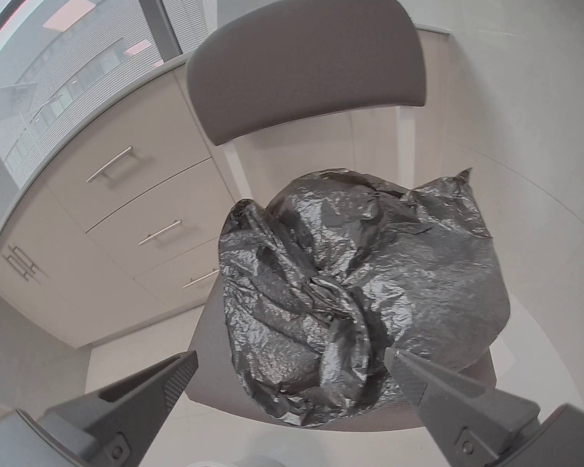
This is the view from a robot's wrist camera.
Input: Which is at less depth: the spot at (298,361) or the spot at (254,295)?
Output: spot at (298,361)
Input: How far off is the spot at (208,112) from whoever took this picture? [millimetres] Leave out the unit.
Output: 305
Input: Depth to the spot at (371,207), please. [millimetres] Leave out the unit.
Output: 253
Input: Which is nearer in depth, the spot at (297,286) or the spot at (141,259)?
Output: spot at (297,286)
